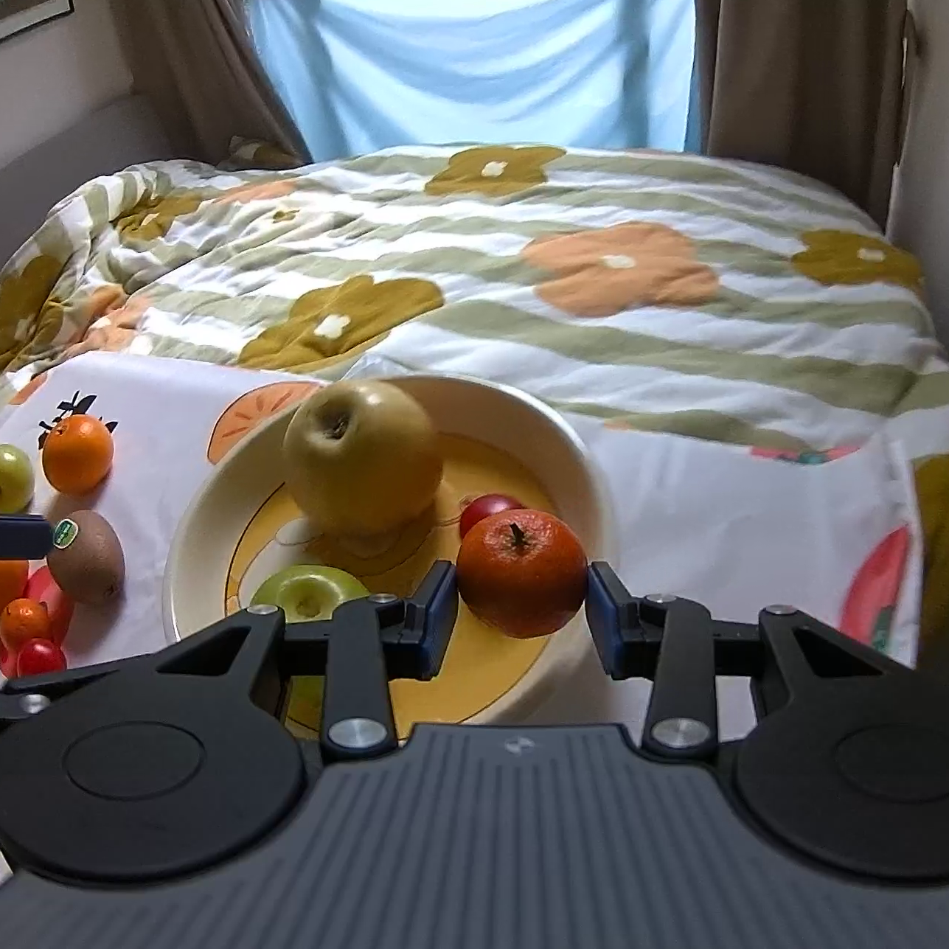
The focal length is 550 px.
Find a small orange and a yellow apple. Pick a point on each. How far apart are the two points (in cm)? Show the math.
Small orange: pixel (77, 451), depth ≈ 27.3 cm
Yellow apple: pixel (363, 467), depth ≈ 21.3 cm
Difference across the image ≈ 22.5 cm
Depth difference = 27.3 - 21.3 = 6.0 cm
Distance = √(difference across the image² + depth difference²) = √(22.5² + 6.0²) = 23.3 cm
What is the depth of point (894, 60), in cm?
73.5
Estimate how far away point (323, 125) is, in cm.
143.7
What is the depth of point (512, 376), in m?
0.599
